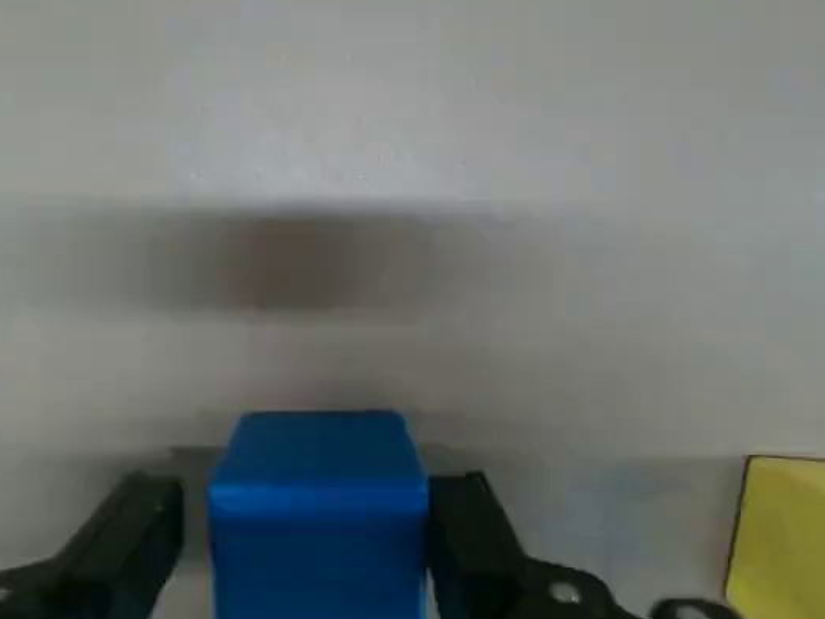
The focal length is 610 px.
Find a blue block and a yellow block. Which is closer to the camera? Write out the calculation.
Blue block: at (317, 494), depth ≈ 13.0 cm
Yellow block: at (783, 582), depth ≈ 16.8 cm
Compare the depths: 13.0 < 16.8
Closer to the camera: blue block
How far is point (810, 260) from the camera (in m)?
0.18
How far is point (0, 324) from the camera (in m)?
0.17
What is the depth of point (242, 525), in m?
0.13
